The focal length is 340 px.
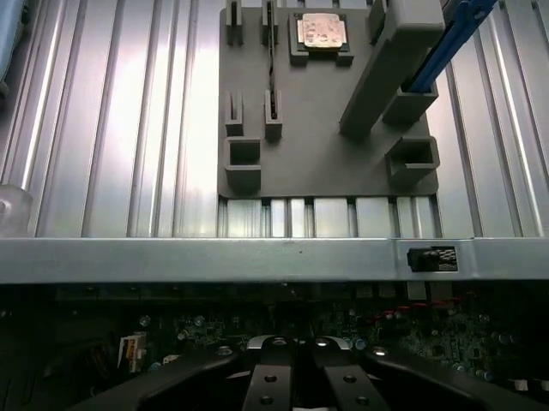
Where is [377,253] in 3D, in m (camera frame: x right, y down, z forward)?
(0.040, 0.017, 0.132)

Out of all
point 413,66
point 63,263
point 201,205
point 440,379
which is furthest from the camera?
point 201,205

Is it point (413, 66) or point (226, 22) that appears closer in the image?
point (413, 66)

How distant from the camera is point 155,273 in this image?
0.12 meters

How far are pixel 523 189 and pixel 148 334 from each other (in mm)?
371

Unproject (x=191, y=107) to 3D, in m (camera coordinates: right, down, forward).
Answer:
(-0.084, -0.104, 0.343)

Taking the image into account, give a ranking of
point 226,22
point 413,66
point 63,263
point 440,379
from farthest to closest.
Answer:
point 226,22 > point 413,66 > point 63,263 > point 440,379

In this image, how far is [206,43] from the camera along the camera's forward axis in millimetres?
368

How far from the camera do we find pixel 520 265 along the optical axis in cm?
13.3

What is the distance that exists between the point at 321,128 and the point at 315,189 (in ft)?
0.22

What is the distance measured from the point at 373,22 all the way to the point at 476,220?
0.23m

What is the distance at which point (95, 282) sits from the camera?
4.89 inches

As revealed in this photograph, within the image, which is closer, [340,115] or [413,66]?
[413,66]

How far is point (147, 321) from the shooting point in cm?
26.1

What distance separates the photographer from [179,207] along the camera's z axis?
1.021 feet

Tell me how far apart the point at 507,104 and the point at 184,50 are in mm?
354

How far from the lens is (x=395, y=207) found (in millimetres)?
324

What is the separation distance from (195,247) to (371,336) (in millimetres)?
194

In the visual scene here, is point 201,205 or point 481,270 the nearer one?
point 481,270

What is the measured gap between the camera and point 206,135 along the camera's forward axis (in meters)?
0.34

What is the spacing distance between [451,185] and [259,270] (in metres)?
0.28

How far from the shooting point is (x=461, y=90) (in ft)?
1.19

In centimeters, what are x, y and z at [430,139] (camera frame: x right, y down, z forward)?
(13.6, -6.1, 29.3)
